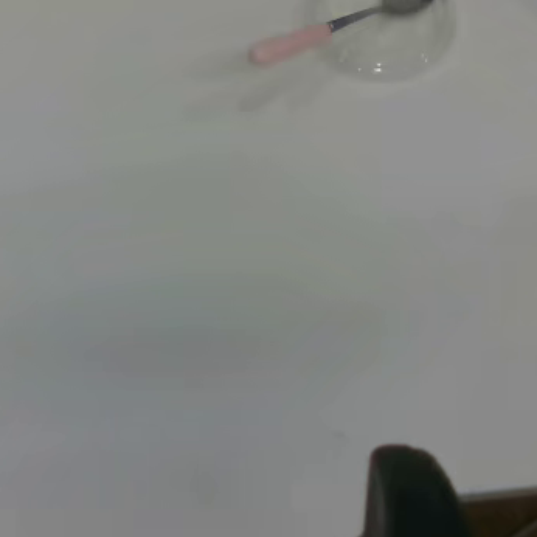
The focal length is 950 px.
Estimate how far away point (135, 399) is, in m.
0.487
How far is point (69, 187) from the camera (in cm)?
54.0
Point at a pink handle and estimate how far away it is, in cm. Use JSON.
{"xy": [278, 48], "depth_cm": 57.4}
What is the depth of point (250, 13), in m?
0.588
